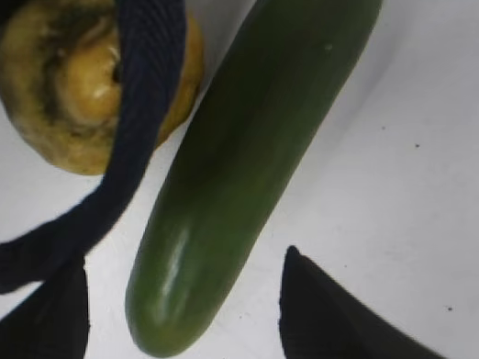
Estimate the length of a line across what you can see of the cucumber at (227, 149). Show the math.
Physical span ≈ 4.2 cm
Edge pixels: (188, 128), (288, 183)
Apparent span = √((288 - 188)² + (183 - 128)²) = 114 px
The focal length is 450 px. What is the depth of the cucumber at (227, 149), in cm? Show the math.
Depth = focal length × physical span / apparent span = 450 × 4.2 / 114 = 16.6 cm
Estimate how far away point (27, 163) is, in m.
0.211
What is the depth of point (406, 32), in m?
0.183
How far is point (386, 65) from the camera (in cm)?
18.6
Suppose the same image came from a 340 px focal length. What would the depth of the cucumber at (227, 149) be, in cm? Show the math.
Depth = focal length × physical span / apparent span = 340 × 4.2 / 114 = 12.5 cm
